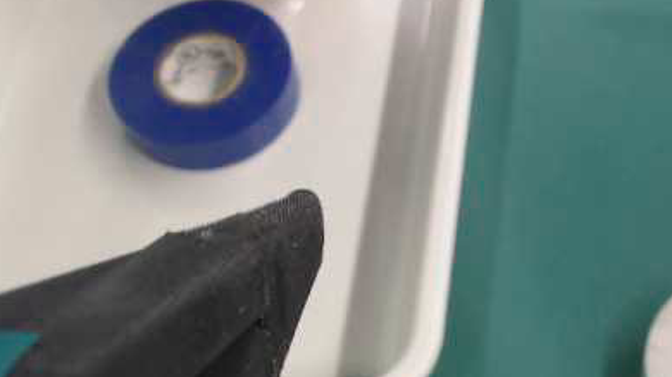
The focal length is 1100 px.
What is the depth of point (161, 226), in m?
0.44
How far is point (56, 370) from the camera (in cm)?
9.3
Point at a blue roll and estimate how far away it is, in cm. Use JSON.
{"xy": [204, 78], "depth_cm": 46.7}
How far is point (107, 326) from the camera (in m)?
0.10
